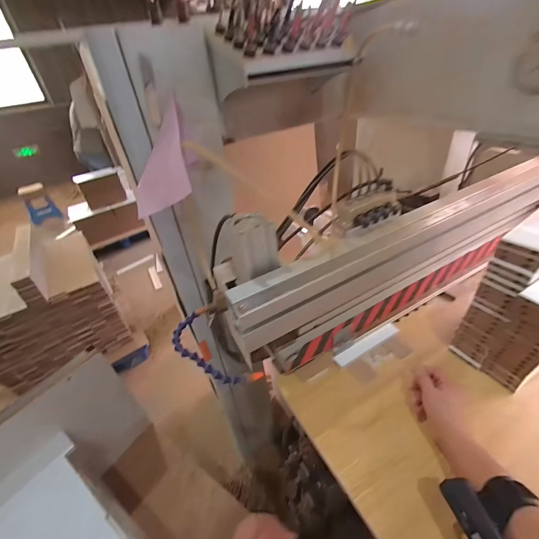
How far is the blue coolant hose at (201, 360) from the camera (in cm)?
51.1
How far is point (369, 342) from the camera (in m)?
0.617
